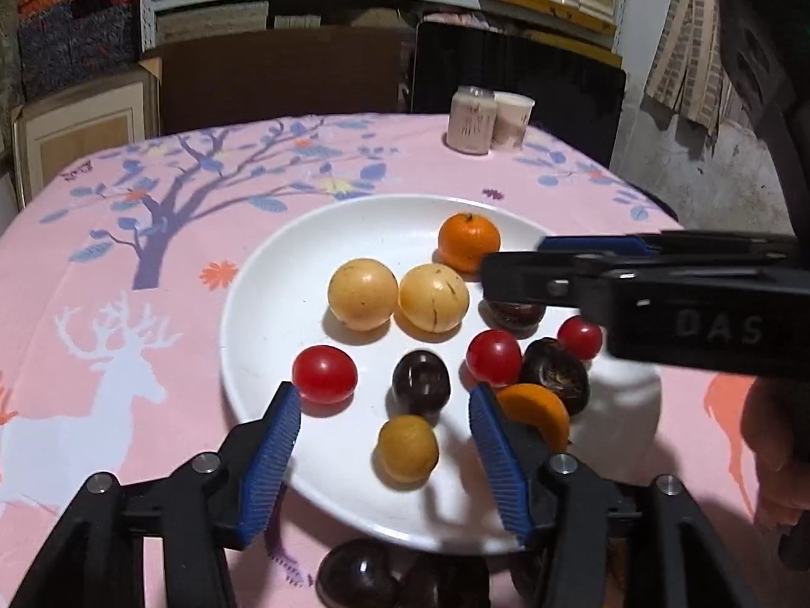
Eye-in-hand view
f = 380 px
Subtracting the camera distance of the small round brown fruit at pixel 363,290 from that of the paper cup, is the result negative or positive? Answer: Positive.
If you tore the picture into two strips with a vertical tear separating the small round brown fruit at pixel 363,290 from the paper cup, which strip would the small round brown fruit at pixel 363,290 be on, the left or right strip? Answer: Left.
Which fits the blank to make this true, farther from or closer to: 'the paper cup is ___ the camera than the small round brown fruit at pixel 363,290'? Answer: Farther from.
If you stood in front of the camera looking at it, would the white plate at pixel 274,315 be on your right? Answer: Yes.
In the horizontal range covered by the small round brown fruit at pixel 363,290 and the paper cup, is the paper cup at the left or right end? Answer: Right.
